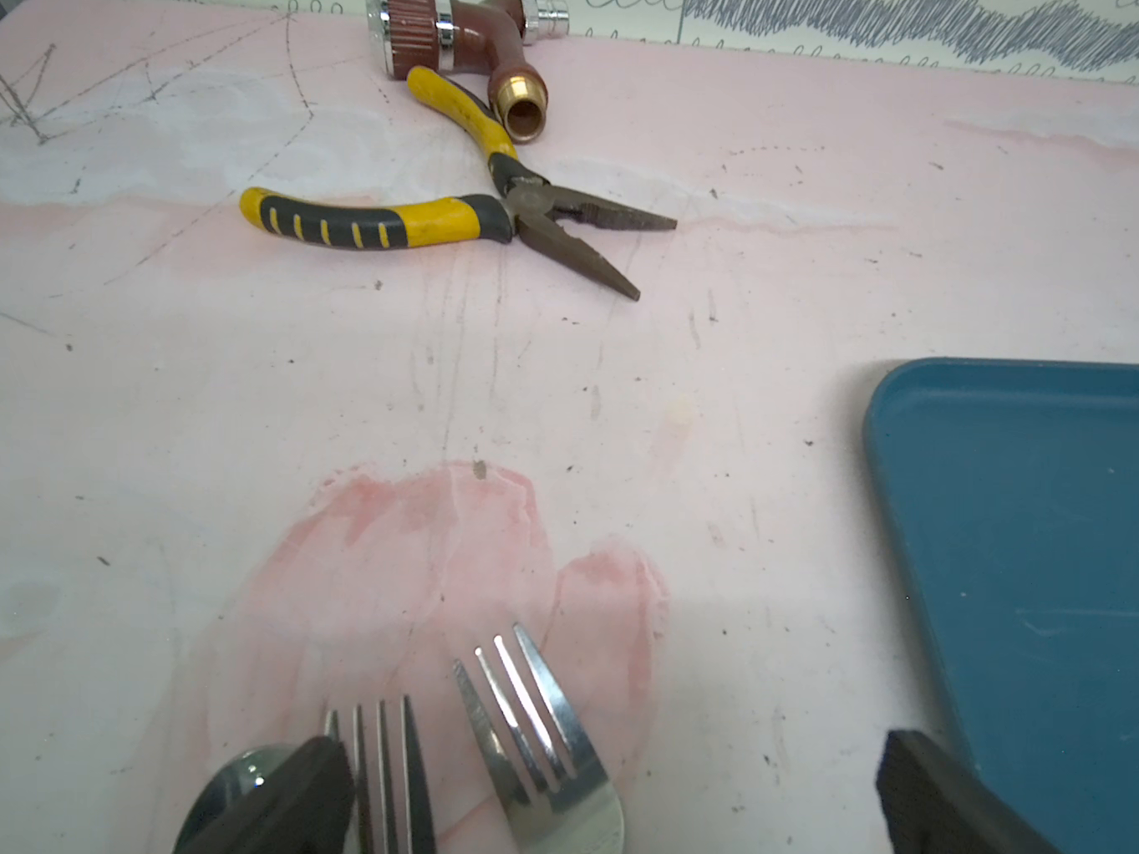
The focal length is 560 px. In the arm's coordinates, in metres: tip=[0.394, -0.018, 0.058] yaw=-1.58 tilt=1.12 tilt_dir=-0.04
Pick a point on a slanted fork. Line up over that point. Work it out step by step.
Slanted fork: at (543, 765)
Going straight down, the gripper lands at: (606, 802)
Offset right in the picture: about -0.015 m
Offset up in the picture: about 0.008 m
Picture right, in the arm's axes = (cos(yaw), sin(yaw)) = (cos(-1.58), sin(-1.58)) = (-0.009, -1.000)
Picture up, in the arm's axes = (-sin(yaw), cos(yaw)) = (1.000, -0.009)
Move = offset right * picture right + offset up * picture up = -0.015 * (-0.009, -1.000) + 0.008 * (1.000, -0.009) = (0.008, 0.015) m
New position = tip + move = (0.394, -0.018) + (0.008, 0.015) = (0.402, -0.003) m
Length of the move = sqrt(0.008^2 + 0.015^2) = 0.017 m
Lined up before moving (within 0.02 m)? 0.017 < 0.02, so yes
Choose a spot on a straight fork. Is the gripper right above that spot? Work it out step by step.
Straight fork: at (383, 793)
Going straight down, the gripper lands at: (606, 802)
Offset right in the picture: about -0.050 m
Offset up in the picture: about 0.002 m
Picture right, in the arm's axes = (cos(yaw), sin(yaw)) = (cos(-1.58), sin(-1.58)) = (-0.009, -1.000)
Picture up, in the arm's axes = (-sin(yaw), cos(yaw)) = (1.000, -0.009)
Move = offset right * picture right + offset up * picture up = -0.050 * (-0.009, -1.000) + 0.002 * (1.000, -0.009) = (0.002, 0.050) m
New position = tip + move = (0.394, -0.018) + (0.002, 0.050) = (0.396, 0.032) m
Length of the move = sqrt(0.002^2 + 0.050^2) = 0.050 m
Lined up (within 0.02 m)? 0.050 >= 0.02, so no
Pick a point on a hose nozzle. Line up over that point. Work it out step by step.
Hose nozzle: at (465, 31)
Going straight down, the gripper lands at: (606, 802)
Offset right in the picture: about -0.072 m
Offset up in the picture: about 0.295 m
Picture right, in the arm's axes = (cos(yaw), sin(yaw)) = (cos(-1.58), sin(-1.58)) = (-0.009, -1.000)
Picture up, in the arm's axes = (-sin(yaw), cos(yaw)) = (1.000, -0.009)
Move = offset right * picture right + offset up * picture up = -0.072 * (-0.009, -1.000) + 0.295 * (1.000, -0.009) = (0.296, 0.069) m
New position = tip + move = (0.394, -0.018) + (0.296, 0.069) = (0.690, 0.051) m
Length of the move = sqrt(0.296^2 + 0.069^2) = 0.304 m
Lined up before moving (within 0.02 m)? 0.304 >= 0.02, so no
